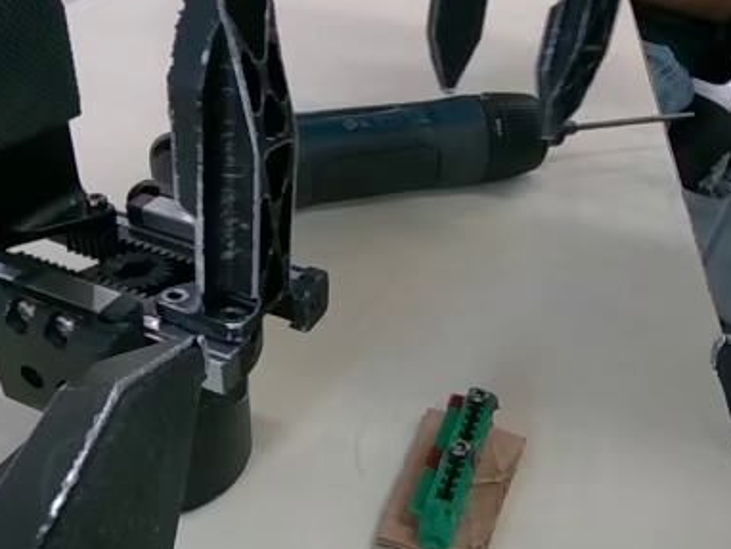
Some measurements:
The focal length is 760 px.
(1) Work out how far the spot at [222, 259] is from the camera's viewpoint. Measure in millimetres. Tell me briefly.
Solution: Somewhere near 156 mm.
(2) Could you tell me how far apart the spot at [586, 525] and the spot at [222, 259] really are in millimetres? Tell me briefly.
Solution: Roughly 113 mm.
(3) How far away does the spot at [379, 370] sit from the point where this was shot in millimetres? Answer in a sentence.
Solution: The spot at [379, 370] sits about 233 mm away.
